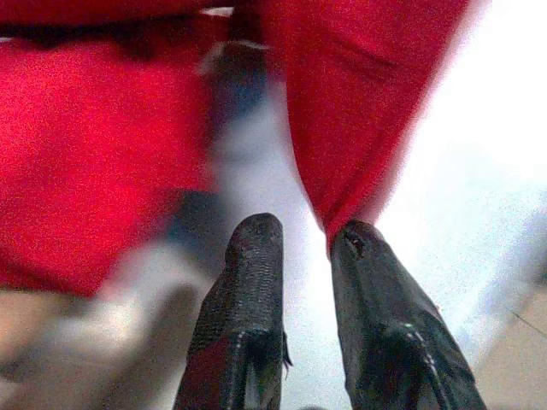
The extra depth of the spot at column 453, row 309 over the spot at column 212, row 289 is 97 millimetres.
